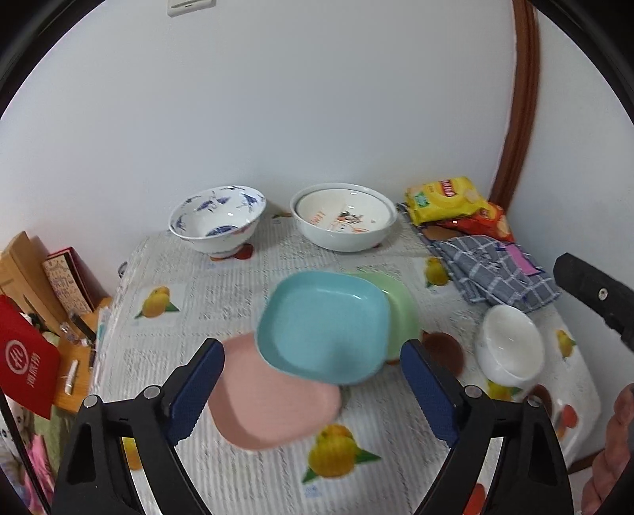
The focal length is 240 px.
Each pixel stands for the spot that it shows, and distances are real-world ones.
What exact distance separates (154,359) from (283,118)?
0.461 metres

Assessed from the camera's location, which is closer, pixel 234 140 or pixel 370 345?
pixel 370 345

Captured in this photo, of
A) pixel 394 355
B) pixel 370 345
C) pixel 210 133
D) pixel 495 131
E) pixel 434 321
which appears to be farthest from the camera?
pixel 495 131

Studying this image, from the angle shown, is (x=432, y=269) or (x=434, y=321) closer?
(x=434, y=321)

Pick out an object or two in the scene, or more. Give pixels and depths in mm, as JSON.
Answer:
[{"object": "blue-patterned bowl", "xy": [217, 224], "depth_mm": 461}, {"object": "blue plate", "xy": [323, 327], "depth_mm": 282}, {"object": "desk", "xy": [238, 277], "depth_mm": 386}, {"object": "pink plate", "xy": [274, 408], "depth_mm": 242}, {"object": "white printed bowl", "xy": [344, 216], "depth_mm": 500}, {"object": "green plate", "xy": [400, 313], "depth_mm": 338}]

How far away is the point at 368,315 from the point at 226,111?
0.427m

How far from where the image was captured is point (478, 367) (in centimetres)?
27.1

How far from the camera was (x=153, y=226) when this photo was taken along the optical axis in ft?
1.565

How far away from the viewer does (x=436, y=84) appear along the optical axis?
36.0 cm

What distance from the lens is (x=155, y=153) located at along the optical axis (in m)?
0.372

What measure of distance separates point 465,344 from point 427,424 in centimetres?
14.0

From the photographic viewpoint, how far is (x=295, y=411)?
239 mm

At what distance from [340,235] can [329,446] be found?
0.946ft

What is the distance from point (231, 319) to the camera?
12.90 inches

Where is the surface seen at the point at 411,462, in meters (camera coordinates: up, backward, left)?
(-0.204, -0.193, -0.108)

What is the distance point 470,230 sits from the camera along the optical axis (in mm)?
465

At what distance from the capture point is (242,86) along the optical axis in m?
0.332

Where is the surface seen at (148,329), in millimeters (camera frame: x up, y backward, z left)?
(-82, -303, 249)
